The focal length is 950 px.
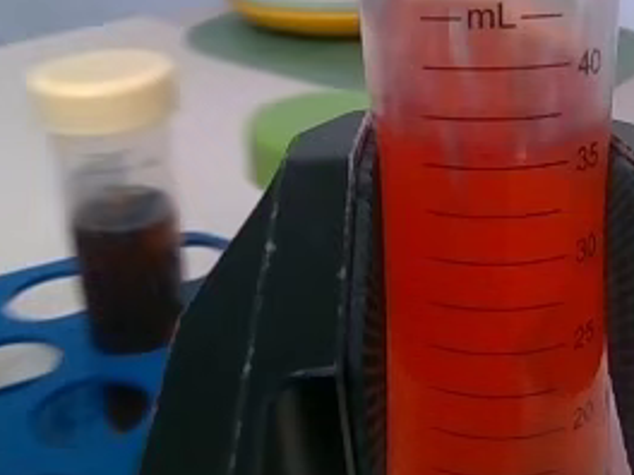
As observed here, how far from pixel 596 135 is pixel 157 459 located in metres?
0.048

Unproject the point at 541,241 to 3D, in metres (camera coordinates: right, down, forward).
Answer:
(0.021, 0.000, 0.087)

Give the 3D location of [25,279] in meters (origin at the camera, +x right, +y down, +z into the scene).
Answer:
(-0.085, 0.012, 0.289)

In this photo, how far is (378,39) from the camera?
8.7cm

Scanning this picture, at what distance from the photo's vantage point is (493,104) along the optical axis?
82 millimetres

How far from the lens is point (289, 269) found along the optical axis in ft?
0.235

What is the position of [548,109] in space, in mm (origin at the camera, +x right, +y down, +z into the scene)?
(21, -11, 82)

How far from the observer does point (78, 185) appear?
0.750 feet

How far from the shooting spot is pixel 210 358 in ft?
0.219

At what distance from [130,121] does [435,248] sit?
0.148 m

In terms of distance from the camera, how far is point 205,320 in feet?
0.226

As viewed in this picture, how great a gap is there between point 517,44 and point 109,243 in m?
0.174

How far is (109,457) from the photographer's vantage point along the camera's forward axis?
0.713 feet

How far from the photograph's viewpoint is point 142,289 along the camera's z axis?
24.7 centimetres

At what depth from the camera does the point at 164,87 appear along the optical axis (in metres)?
0.232
